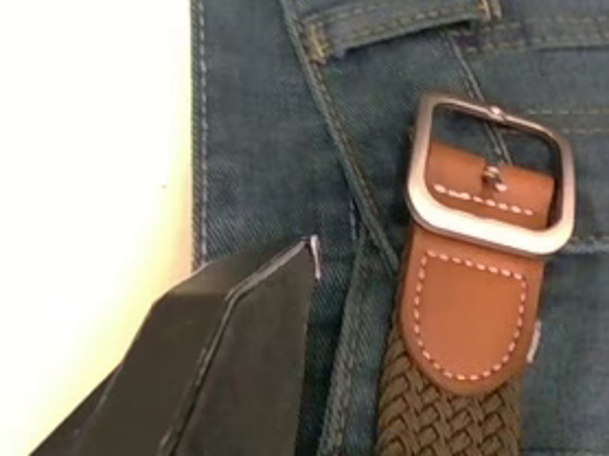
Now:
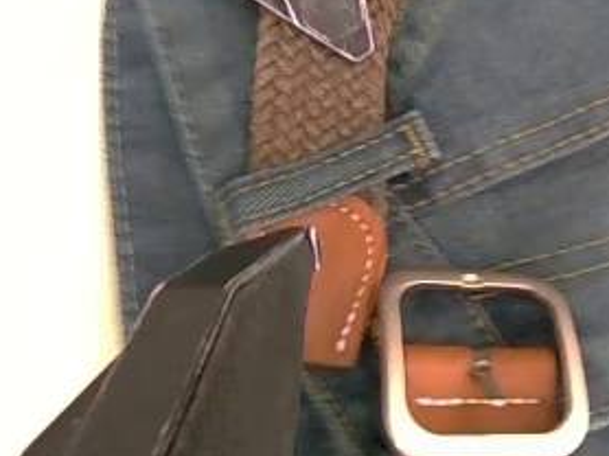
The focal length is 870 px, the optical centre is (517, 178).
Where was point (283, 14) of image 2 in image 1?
moved
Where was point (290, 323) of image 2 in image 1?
on the gripper
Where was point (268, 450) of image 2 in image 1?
on the gripper
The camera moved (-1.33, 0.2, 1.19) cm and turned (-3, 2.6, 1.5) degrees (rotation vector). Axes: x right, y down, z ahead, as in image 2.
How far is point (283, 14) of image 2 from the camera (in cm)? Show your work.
Same point in image 1: it moved, so can't triangulate
Estimated depth ≈ 19.1 cm
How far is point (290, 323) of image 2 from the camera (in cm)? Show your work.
Same point in image 1: it moves with the camera, so can't triangulate
Estimated depth ≈ 9.3 cm
